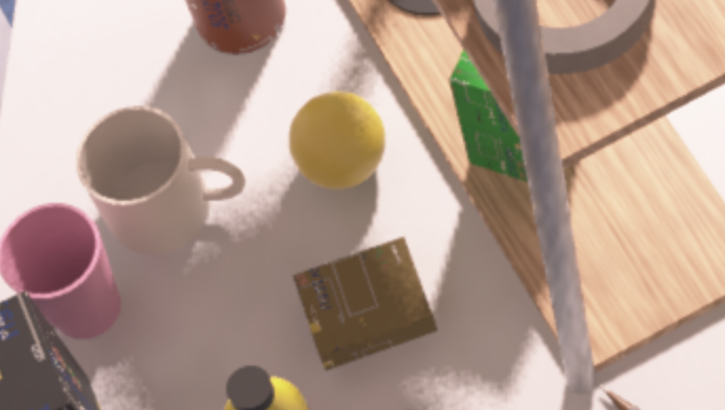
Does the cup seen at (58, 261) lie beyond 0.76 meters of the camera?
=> Yes
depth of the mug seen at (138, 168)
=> Approx. 1.66 meters
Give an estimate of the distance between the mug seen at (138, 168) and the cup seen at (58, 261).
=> Approx. 0.11 meters
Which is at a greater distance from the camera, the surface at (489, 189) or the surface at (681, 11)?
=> The surface at (489, 189)
